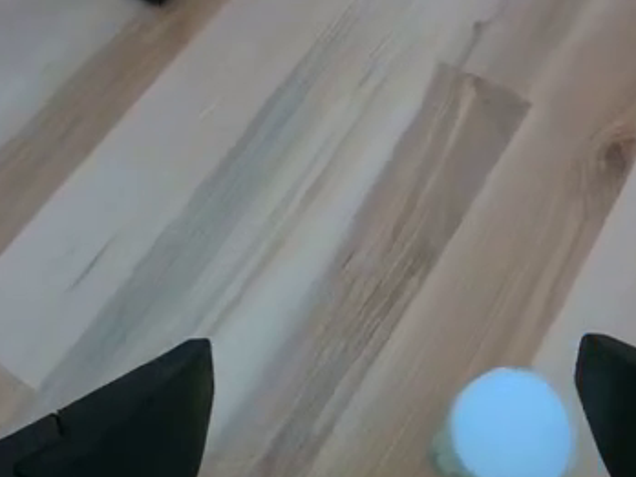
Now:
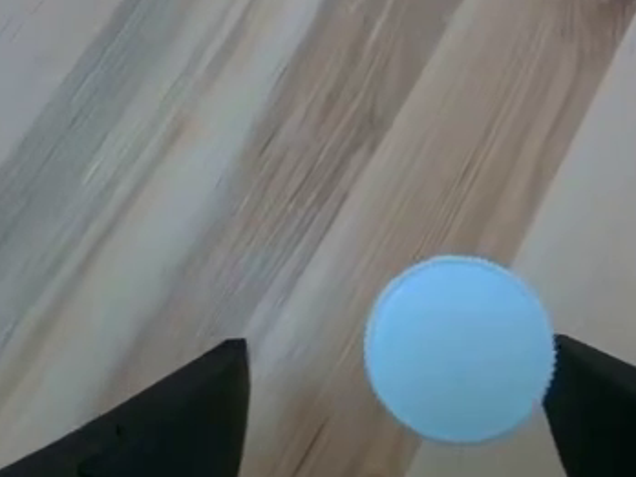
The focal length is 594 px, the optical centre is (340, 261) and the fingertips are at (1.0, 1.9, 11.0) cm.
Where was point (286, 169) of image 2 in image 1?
[358, 285]
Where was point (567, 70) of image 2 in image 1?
[574, 221]
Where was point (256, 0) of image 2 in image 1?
[340, 151]
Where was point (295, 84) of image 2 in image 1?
[367, 219]
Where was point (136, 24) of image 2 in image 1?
[244, 163]
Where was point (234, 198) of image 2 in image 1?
[319, 304]
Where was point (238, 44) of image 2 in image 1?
[325, 184]
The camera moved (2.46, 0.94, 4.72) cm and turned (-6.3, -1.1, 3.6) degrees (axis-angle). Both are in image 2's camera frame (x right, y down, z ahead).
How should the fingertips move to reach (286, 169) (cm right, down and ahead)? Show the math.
Match in image 1: (358, 285)
Lens distortion: small
Corrected for the turn = (358, 285) rotated by (6.3, 1.1, -3.6) degrees = (369, 218)
Shift in x = 369 - 286 = 83 px
Pixels from centre = 369 - 340 = 29 px
Depth = (focal length * move right - pixels from centre * move ahead) / shift = (594 * 2.46 - 29 * 4.72) / 83 = (1461.24 - 136.88) / 83 = 1324.36 / 83 = 16.0 cm
Right of the camera = (x - centre x) * depth / focal length = (286 - 340) * 16.0 / 594 = -1.5 cm
Down from the camera = (y - centre y) * depth / focal length = (169 - 261) * 16.0 / 594 = -2.5 cm
From the fingertips = (right, down, depth) - fingertips = (-1.5, -2.5, 16.0) - (1.0, 1.9, 11.0) = (-2.5, -4.4, 5.0) cm
Between the fingers? no
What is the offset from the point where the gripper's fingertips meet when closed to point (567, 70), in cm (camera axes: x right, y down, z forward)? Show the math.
Match in image 1: (574, 221)
Lens distortion: small
Corrected for the turn = (574, 221) rotated by (6.3, 1.1, -3.6) degrees = (586, 139)
Shift in y = 139 - 70 = 69 px
Pixels from centre = 139 - 261 = -122 px
Depth = (focal length * move down - pixels from centre * move ahead) / shift = (594 * 0.94 - (-122) * 4.72) / 69 = (558.36 - (-575.84)) / 69 = 1134.2 / 69 = 16.4 cm
Right of the camera = (x - centre x) * depth / focal length = (567 - 340) * 16.4 / 594 = 6.3 cm
Down from the camera = (y - centre y) * depth / focal length = (70 - 261) * 16.4 / 594 = -5.3 cm
From the fingertips = (right, down, depth) - fingertips = (6.3, -5.3, 16.4) - (1.0, 1.9, 11.0) = (5.3, -7.2, 5.4) cm
Between the fingers? no
